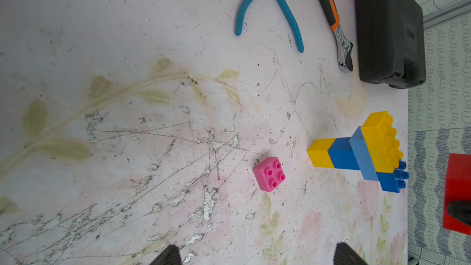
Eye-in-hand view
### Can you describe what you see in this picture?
A scratched, pale surface with a faded leaf pattern holds a pink toy brick, a joined group of yellow and blue bricks, a blue-handled tool, an orange-and-black-handled wrench and a black case-like object, with part of something red at the right edge.

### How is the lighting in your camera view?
Fairly even, without harsh shadows

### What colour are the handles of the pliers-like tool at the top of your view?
Blue

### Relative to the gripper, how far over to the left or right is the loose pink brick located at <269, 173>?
To line the gripper up with the loose pink brick located at <269, 173>, it needs to move 0.015 m to the right.

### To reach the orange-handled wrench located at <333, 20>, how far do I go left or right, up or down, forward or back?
For the jaws to reach the orange-handled wrench located at <333, 20>, they need to travel 0.137 m to the right, 0.124 m up and 0.343 m forward.

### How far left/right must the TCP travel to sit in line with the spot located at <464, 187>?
Measured sideways from the fingers, the position of the spot located at <464, 187> is 0.167 m to the right.

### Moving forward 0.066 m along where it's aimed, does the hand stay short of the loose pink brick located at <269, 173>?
Yes

